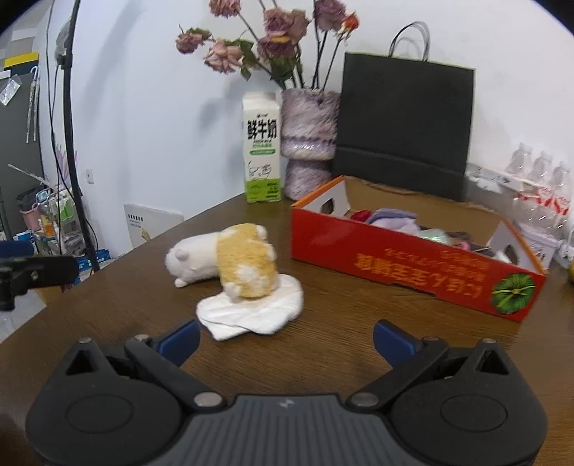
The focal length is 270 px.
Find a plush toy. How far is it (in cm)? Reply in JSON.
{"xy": [238, 253], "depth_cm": 24.8}
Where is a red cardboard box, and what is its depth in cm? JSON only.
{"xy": [325, 238], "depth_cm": 30.7}
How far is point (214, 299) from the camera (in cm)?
25.4
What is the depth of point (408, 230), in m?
0.32
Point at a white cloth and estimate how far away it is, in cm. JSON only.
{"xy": [264, 316], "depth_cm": 23.2}
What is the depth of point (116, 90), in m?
0.78
